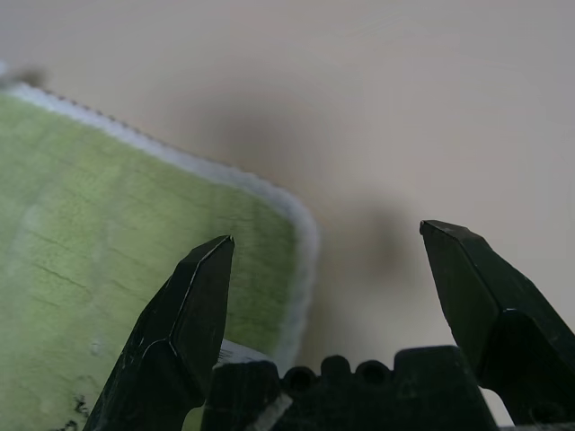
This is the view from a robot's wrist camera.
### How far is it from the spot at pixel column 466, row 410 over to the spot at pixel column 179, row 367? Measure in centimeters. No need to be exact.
6 centimeters

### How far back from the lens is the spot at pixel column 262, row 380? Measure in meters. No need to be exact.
0.06 meters

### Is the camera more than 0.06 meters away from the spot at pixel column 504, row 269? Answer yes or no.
yes

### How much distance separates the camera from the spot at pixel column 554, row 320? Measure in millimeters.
69 millimeters

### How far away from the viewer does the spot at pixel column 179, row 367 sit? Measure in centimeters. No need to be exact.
8 centimeters

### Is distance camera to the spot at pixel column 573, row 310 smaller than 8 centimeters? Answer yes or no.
no

